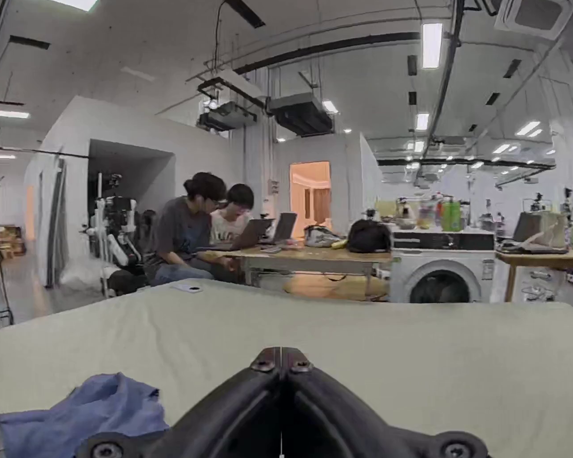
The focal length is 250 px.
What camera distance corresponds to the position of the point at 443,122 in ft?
24.309

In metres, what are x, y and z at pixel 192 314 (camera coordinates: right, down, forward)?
(-0.335, 0.304, 0.821)

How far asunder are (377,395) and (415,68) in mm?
7936

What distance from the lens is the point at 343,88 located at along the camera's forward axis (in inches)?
278.55

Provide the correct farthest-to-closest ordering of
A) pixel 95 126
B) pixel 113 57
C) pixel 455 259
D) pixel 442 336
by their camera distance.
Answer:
pixel 113 57
pixel 95 126
pixel 455 259
pixel 442 336

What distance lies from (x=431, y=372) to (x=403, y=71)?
312.71 inches

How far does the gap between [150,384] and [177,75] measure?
7805 mm

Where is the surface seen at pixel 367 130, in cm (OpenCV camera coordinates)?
(277.5, -340.8, 802.3)

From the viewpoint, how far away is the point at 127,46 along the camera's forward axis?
418.3 cm

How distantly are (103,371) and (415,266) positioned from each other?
134.7 centimetres

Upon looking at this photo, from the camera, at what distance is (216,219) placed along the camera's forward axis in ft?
6.348

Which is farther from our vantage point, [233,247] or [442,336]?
[233,247]

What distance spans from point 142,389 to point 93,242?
3.842 m

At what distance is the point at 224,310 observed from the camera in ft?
2.909

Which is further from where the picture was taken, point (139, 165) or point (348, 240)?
point (139, 165)

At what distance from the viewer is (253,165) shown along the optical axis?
6.395 metres

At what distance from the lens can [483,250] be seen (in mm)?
1038

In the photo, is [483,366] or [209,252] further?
[209,252]

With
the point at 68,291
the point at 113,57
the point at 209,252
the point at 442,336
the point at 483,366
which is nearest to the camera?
the point at 483,366

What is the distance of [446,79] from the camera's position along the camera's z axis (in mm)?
3733

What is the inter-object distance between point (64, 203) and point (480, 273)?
4.713m

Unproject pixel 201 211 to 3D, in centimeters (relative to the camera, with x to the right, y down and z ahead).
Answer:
(-58.1, -12.6, 166.3)

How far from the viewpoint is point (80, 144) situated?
3.053m
